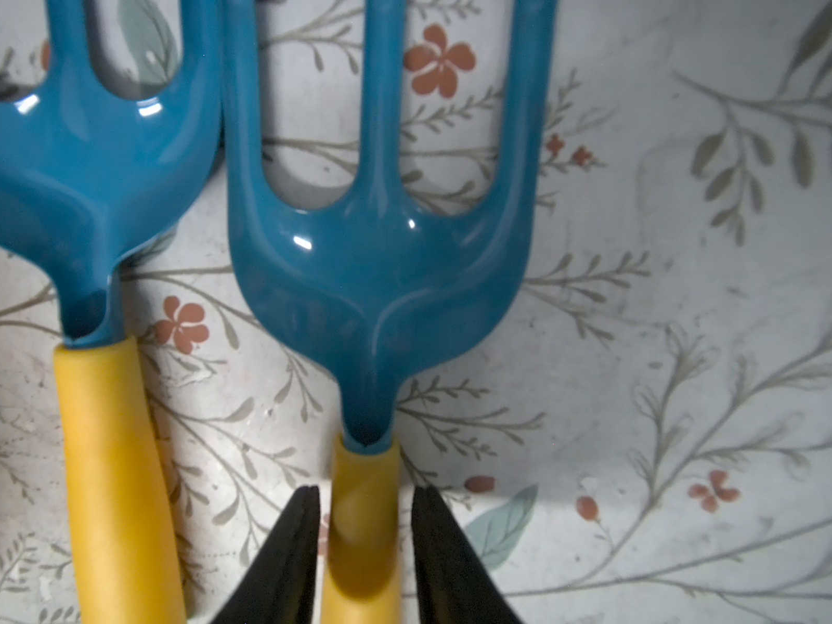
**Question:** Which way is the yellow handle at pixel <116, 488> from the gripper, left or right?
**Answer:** left

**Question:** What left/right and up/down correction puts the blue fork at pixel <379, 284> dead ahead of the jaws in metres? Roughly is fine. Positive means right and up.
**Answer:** +0.00, +0.05

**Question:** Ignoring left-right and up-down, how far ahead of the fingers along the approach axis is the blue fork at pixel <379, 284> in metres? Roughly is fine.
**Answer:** 0.02

